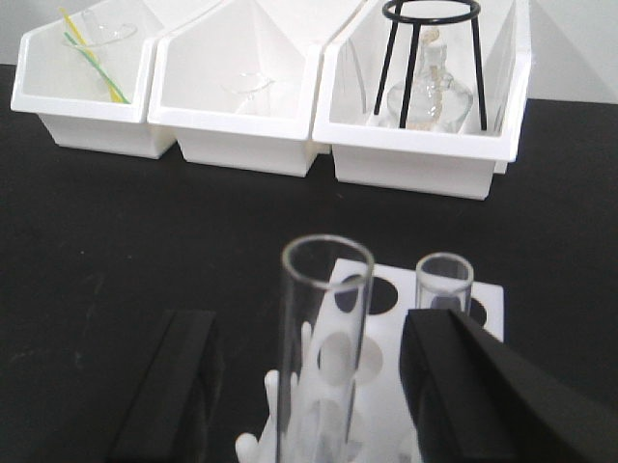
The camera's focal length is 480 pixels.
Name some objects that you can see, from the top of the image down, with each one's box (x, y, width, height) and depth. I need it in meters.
white plastic bin: [313, 0, 218, 200]; 0.376 m
white plastic bin: [11, 0, 205, 158]; 0.503 m
white plastic bin: [148, 0, 212, 177]; 0.582 m
yellow plastic stick: [59, 7, 69, 96]; 0.538 m
clear glass alcohol lamp: [387, 28, 85, 105]; 0.437 m
clear glass beaker: [276, 234, 98, 229]; 0.107 m
clear glass beaker: [415, 252, 59, 62]; 0.140 m

